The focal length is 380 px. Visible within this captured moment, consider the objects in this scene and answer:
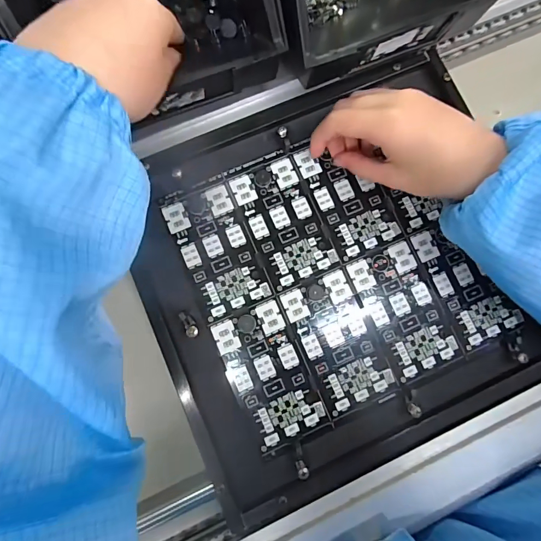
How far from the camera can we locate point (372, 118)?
236mm

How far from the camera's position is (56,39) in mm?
162

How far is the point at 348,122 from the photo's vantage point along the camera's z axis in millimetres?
245

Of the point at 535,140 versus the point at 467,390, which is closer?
the point at 535,140

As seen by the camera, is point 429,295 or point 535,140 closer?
point 535,140

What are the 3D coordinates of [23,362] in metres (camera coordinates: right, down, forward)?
(-0.088, 0.032, 0.140)

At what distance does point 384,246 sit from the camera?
298 mm

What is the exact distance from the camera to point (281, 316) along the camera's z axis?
0.291 meters

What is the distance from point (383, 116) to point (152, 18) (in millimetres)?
142

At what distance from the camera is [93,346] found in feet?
0.615

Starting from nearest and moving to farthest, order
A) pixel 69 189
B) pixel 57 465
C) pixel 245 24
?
pixel 69 189, pixel 57 465, pixel 245 24

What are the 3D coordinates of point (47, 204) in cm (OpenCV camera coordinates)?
(-8.2, -2.5, 14.0)

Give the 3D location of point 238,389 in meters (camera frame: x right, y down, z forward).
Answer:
(-0.023, 0.086, 0.284)

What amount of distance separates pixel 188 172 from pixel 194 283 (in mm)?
89

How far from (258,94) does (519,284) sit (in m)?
0.232

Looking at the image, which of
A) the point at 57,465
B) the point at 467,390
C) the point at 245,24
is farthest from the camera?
the point at 467,390

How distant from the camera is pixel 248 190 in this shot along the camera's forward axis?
30.0cm

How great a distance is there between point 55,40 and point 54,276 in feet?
0.346

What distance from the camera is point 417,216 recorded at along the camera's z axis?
301mm

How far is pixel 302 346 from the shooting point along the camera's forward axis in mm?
290

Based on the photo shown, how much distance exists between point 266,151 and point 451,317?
0.195m

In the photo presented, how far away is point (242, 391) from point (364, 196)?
0.578 ft

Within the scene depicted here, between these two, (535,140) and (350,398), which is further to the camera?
(350,398)
